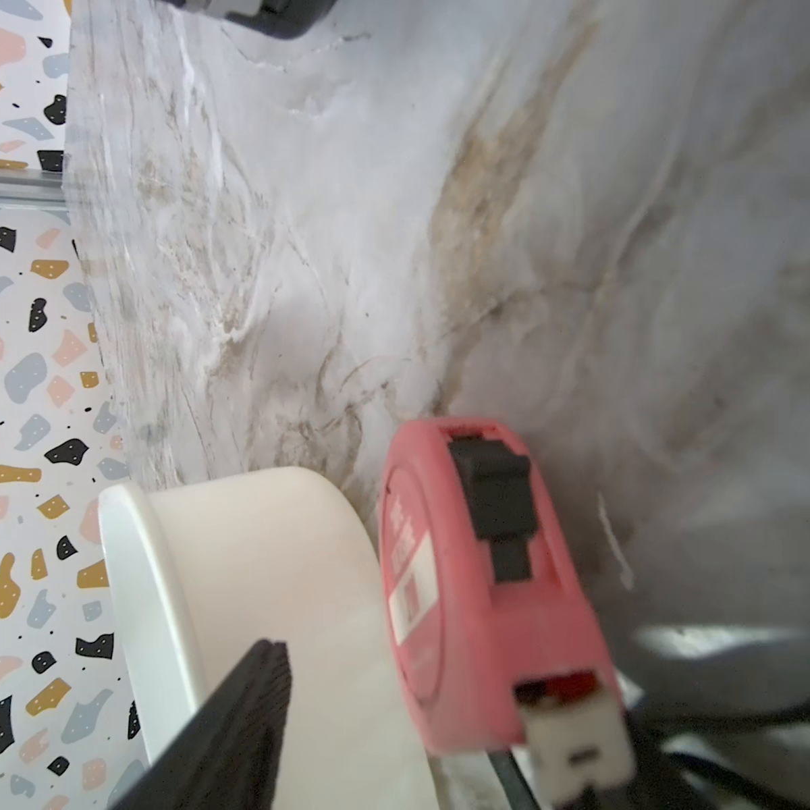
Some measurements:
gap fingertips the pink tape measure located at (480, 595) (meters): 0.037
